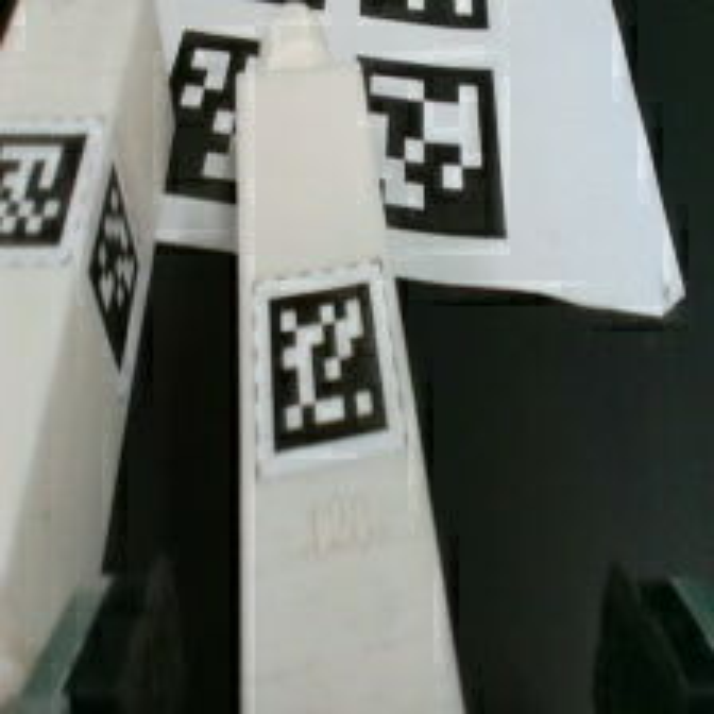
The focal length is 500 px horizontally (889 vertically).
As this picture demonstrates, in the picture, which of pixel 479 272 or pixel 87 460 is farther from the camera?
pixel 479 272

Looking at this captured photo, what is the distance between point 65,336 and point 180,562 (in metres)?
0.035

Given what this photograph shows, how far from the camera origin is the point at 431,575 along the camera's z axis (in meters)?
0.077

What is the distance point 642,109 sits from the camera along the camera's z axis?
174mm

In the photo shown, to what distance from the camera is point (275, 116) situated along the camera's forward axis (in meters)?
0.116

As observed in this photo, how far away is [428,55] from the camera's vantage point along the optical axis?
0.180 meters

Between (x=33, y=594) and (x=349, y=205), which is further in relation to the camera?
(x=349, y=205)

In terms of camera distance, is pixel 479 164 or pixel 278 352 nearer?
pixel 278 352

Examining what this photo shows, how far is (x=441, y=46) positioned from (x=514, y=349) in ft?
0.260

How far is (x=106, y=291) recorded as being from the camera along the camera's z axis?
11.1cm

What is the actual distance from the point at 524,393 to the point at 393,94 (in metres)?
0.076

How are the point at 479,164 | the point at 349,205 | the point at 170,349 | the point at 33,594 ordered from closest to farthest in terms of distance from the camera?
1. the point at 33,594
2. the point at 349,205
3. the point at 170,349
4. the point at 479,164

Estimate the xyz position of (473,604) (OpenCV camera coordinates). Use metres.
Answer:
(0.024, 0.031, 0.108)

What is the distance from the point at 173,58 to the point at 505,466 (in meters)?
0.133

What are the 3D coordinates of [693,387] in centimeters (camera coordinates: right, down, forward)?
(8.6, 0.5, 13.2)

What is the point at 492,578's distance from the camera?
0.362ft

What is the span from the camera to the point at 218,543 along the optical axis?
0.111 meters

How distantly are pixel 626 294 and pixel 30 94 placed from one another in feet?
0.508

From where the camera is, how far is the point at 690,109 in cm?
17.6

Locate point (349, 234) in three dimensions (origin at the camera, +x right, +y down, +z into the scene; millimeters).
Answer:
(-3, -13, 103)

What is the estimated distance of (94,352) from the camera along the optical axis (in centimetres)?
10.5

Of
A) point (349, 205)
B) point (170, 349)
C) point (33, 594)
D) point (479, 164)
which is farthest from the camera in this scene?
point (479, 164)

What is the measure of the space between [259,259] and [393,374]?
0.030m
